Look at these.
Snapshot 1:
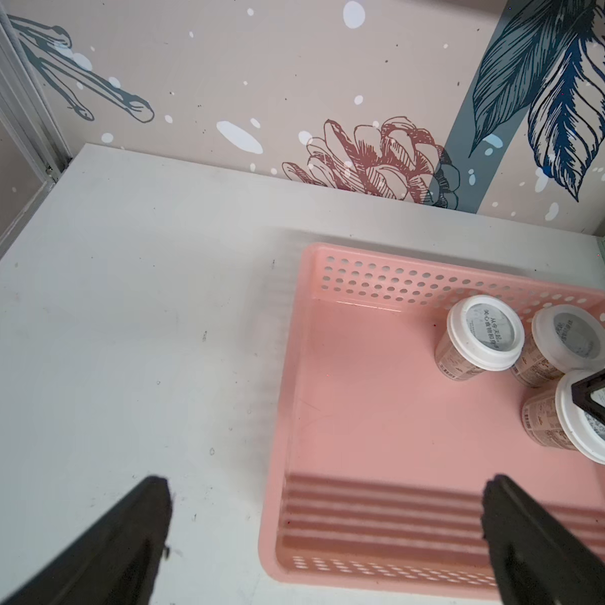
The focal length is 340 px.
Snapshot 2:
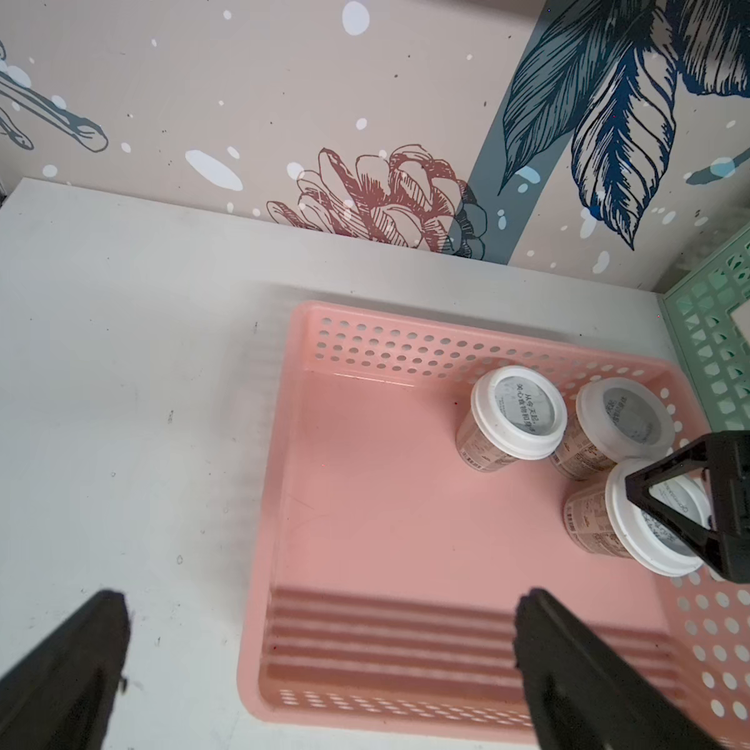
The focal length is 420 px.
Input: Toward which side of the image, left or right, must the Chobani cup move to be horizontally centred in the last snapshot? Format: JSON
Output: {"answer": "left"}
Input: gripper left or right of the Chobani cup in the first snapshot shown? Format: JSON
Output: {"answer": "left"}
